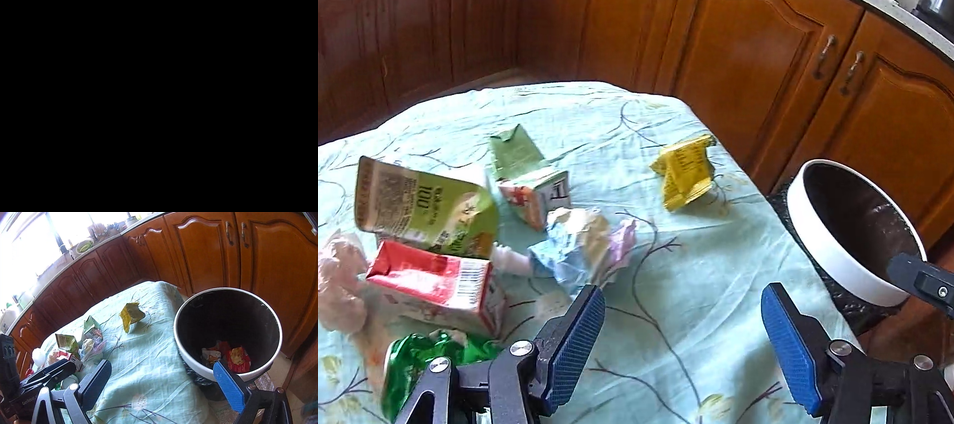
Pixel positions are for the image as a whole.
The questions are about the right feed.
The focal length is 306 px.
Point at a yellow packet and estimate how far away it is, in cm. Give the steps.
Location: (687, 173)
Opposite edges: (678, 142), (696, 200)
Apparent span = sqrt((696 - 678)^2 + (200 - 142)^2) = 61 px
True span: about 5.2 cm
Depth = focal length * true span / apparent span = 306 * 5.2 / 61 = 26.1 cm
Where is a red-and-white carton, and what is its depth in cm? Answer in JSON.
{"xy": [443, 286], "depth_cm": 12.5}
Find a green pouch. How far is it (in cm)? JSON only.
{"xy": [427, 207], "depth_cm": 15.0}
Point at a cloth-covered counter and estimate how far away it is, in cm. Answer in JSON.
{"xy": [695, 262], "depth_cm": 23.7}
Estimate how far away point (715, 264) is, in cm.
24.0
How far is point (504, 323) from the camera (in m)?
0.162
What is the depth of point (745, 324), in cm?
20.5
